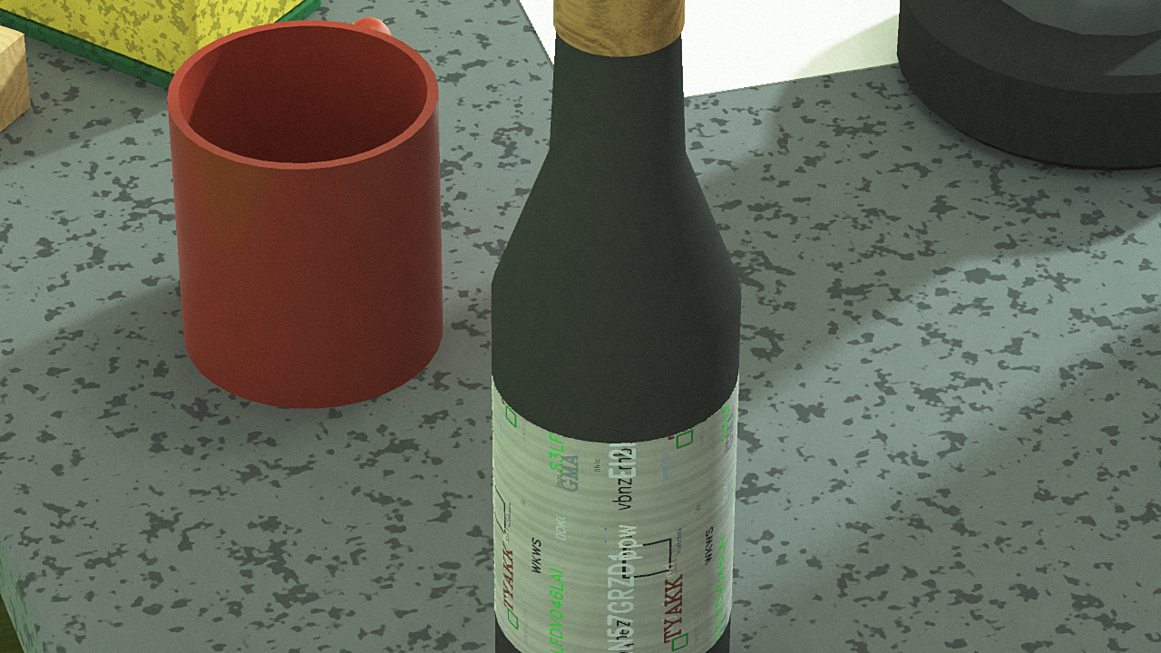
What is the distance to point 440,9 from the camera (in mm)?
1323

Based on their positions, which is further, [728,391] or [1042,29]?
[1042,29]

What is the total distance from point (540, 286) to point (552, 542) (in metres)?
0.071

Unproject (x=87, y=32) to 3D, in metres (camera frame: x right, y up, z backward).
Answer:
(-0.158, 0.094, -1.291)

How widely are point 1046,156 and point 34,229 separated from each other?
1.020 ft

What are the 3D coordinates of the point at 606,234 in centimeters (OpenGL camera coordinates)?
(0.6, 2.1, -93.2)

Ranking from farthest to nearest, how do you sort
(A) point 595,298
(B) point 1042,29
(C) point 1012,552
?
(B) point 1042,29 > (C) point 1012,552 > (A) point 595,298

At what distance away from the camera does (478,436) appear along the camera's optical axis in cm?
114.2

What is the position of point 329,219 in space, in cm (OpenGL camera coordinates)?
(-6.9, 3.0, -111.4)

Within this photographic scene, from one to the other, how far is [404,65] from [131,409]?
12.5 centimetres

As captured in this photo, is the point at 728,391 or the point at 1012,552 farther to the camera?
the point at 1012,552

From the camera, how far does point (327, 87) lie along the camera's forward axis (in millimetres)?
1173

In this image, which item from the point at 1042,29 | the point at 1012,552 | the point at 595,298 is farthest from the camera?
the point at 1042,29

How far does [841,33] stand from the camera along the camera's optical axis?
131.2cm

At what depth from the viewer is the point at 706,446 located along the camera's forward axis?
96.7cm

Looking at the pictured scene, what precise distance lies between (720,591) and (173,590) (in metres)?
0.168

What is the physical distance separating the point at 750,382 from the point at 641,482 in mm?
204

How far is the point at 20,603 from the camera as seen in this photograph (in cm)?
109.6

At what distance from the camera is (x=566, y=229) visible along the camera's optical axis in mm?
935

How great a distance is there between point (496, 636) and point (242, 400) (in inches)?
6.39

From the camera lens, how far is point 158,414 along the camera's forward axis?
115.0cm

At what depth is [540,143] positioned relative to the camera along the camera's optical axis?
1261 mm

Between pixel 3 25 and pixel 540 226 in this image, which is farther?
pixel 3 25
